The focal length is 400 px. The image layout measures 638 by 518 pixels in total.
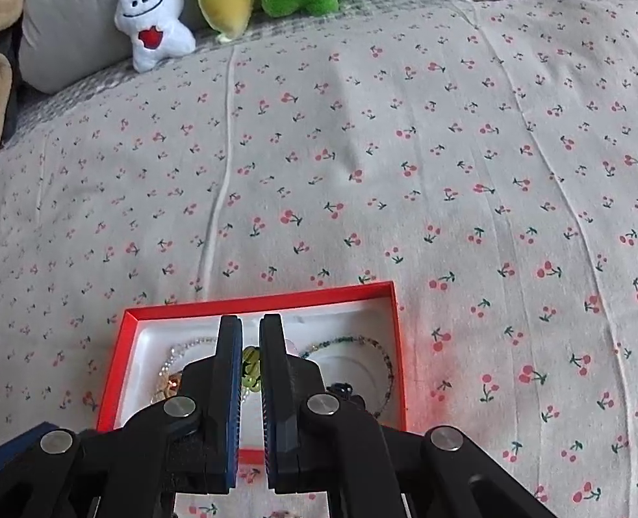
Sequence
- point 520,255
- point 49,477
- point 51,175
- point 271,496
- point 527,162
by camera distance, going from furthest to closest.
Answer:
point 51,175
point 527,162
point 520,255
point 271,496
point 49,477

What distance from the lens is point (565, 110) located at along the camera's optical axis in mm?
316

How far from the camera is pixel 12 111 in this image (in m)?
0.685

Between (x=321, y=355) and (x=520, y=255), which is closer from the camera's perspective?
(x=321, y=355)

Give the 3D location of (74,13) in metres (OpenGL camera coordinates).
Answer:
(-0.456, 0.473, -0.556)

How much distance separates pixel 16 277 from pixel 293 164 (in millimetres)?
368

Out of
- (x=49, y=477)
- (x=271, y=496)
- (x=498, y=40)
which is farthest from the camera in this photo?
(x=498, y=40)

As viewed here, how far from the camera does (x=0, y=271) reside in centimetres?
41.3

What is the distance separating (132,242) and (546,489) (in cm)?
39.3

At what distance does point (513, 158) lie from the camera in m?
0.311

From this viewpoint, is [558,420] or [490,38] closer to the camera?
[558,420]

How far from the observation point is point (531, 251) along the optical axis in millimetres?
259

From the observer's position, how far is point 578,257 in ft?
0.803

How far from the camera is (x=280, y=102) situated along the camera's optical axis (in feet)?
1.298

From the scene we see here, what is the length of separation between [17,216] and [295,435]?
1.963ft

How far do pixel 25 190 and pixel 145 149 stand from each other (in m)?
0.246

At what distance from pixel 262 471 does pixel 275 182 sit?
24.1 centimetres

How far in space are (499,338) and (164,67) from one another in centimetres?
51.3

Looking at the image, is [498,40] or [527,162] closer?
[527,162]

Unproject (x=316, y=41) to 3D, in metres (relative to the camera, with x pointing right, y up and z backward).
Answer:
(0.005, 0.249, -0.413)

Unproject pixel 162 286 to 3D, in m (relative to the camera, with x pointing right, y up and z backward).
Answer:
(-0.132, -0.025, -0.322)

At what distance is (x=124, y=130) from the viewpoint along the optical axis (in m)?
0.441

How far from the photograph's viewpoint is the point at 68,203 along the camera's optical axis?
0.440 meters
